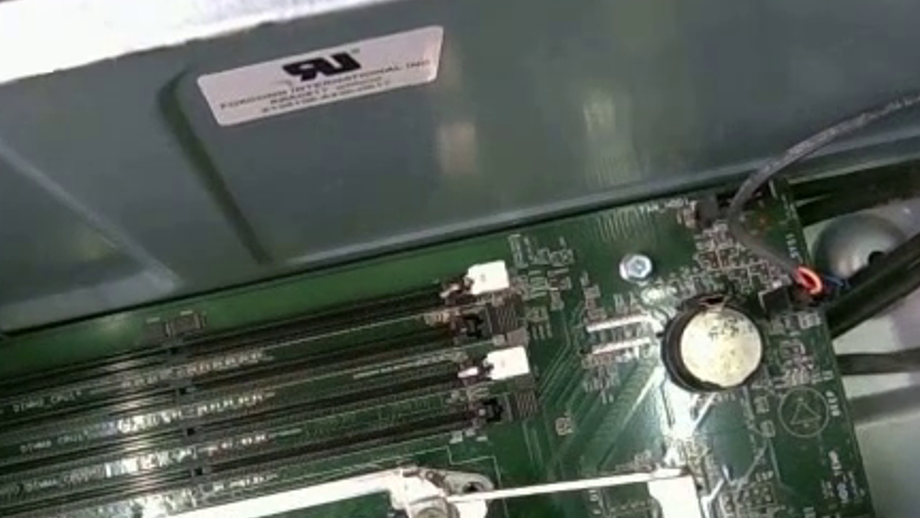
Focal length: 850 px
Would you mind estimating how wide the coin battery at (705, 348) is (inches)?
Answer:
1.0 inches.
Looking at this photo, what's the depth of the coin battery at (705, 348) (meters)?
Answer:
0.205 meters.
